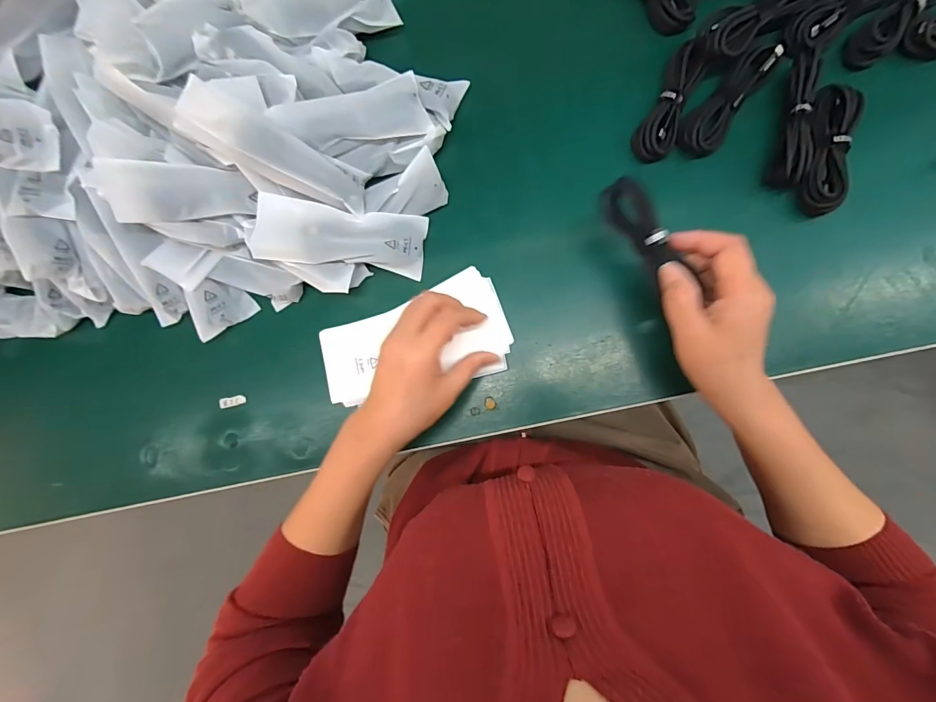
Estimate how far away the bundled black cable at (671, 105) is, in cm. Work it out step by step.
Edges: (704, 35), (643, 161)
Actual size ≈ 12.9 cm
Size in pixels = √((704 - 643)² + (161 - 35)²) = 140 px
Focal length ≈ 400 px
Depth = focal length · actual size / size in pixels = 400 · 12.9 / 140 = 36.9 cm
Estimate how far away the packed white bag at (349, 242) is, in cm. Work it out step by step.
Edges: (255, 224), (423, 248)
Actual size ≈ 15.9 cm
Size in pixels = √((423 - 255)² + (248 - 224)²) = 170 px
Depth = focal length · actual size / size in pixels = 400 · 15.9 / 170 = 37.4 cm
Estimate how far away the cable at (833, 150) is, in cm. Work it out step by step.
Edges: (841, 84), (814, 218)
Actual size ≈ 11.6 cm
Size in pixels = √((841 - 814)² + (218 - 84)²) = 137 px
Depth = focal length · actual size / size in pixels = 400 · 11.6 / 137 = 33.9 cm
